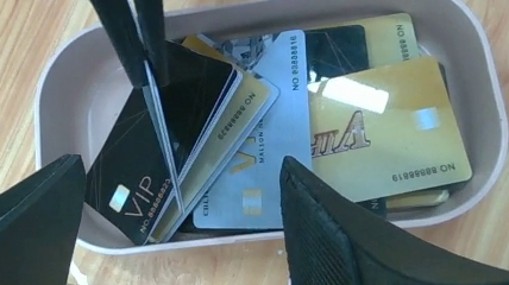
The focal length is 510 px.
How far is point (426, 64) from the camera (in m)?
0.22
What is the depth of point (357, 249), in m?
0.08
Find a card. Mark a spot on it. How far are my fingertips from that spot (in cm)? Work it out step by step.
Where the fingertips would meet: at (175, 169), depth ≈ 14.9 cm
Card: at (388, 151), depth ≈ 21.3 cm
Ahead = object depth − fingertip depth = 21.3 − 14.9 = 6.4 cm
Right of the fingertips ≈ 8.6 cm
Down from the fingertips ≈ 0.1 cm
Distance = √(ahead² + right² + down²) = √(6.4² + 8.6² + 0.1²) = 10.7 cm
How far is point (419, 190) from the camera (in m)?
0.21
